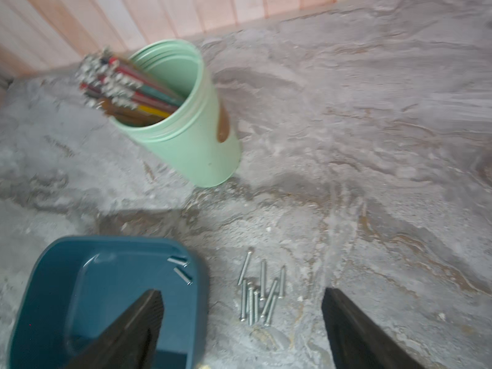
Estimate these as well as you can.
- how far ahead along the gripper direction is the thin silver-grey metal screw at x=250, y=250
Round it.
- 0.15 meters
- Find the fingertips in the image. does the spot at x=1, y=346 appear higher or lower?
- lower
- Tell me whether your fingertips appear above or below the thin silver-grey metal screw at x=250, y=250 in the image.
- below
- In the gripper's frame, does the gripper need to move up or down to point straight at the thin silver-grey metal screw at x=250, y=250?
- down
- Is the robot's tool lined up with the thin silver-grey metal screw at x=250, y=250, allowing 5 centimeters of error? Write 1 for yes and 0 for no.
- 0
